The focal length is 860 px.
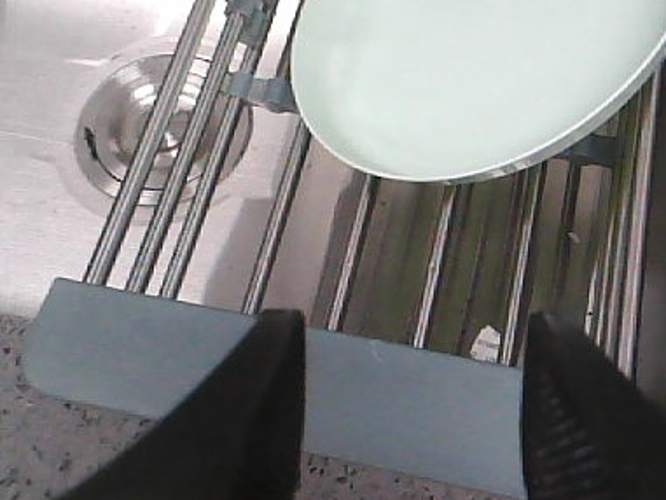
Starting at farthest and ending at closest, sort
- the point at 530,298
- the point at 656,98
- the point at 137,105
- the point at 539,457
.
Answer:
the point at 137,105 > the point at 530,298 > the point at 656,98 > the point at 539,457

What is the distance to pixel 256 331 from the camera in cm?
10.9

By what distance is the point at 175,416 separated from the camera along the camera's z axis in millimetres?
90

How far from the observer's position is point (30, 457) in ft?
0.903

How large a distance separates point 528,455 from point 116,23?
0.522m

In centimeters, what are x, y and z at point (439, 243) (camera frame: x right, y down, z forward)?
(4.3, -0.2, 34.9)

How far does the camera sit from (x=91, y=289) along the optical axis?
0.907 ft

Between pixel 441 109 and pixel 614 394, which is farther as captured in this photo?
pixel 441 109

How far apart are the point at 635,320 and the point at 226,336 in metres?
0.123

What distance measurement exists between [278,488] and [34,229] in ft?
1.495

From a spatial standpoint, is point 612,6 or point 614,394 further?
point 612,6

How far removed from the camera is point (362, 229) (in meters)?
0.362

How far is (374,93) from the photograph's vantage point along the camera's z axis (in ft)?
1.187

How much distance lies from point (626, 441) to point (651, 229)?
0.204m

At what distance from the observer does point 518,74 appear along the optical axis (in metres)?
0.326

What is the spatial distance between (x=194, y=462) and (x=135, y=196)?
0.843 ft

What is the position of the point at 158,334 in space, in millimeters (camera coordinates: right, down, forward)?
(-51, 25, 266)

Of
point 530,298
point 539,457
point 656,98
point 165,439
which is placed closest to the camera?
point 165,439

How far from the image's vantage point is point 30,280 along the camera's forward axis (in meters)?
0.517

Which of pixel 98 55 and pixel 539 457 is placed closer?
pixel 539 457

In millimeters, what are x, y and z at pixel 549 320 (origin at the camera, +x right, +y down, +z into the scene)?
(28, 9, 112)

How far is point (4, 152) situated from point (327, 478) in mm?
376

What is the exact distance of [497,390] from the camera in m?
0.244
